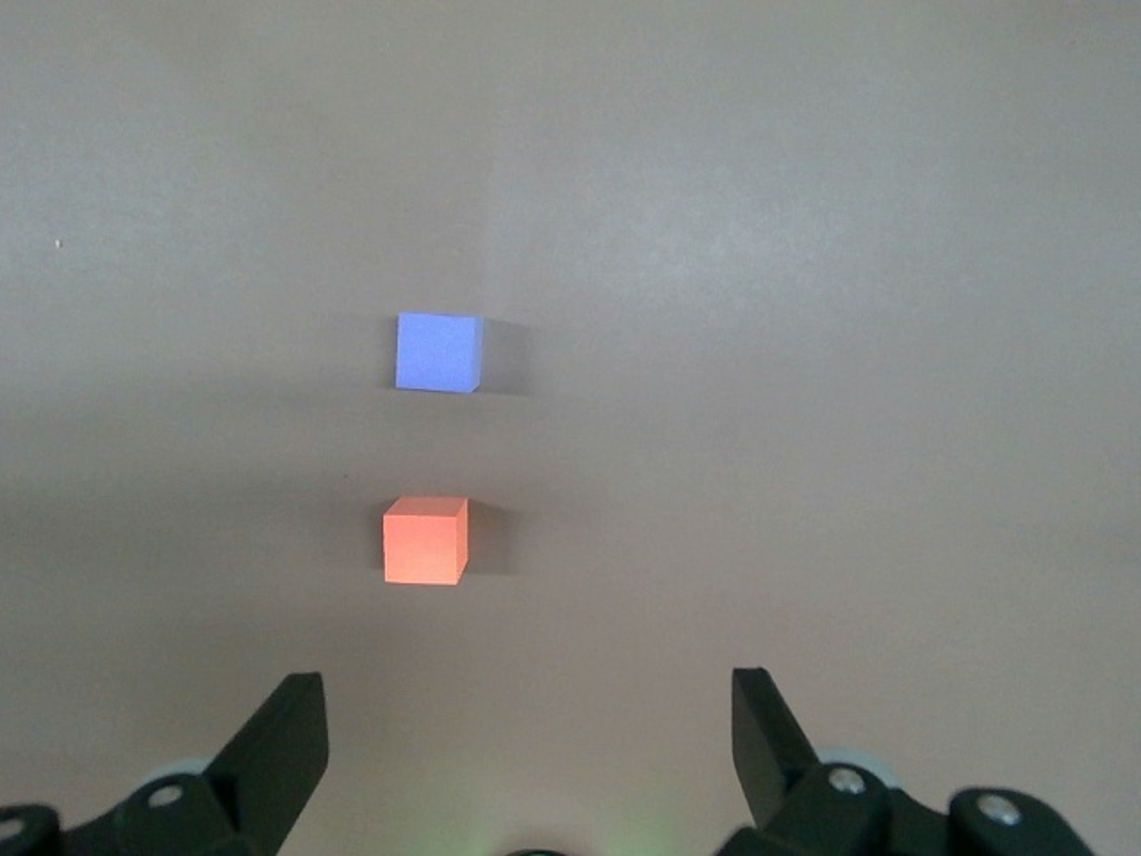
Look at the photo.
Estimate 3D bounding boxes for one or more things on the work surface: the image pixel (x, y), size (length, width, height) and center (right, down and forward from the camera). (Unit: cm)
orange cube: [425, 539], [6.8, 6.8, 6.1], [-12.2, 9.2, 61.3] cm

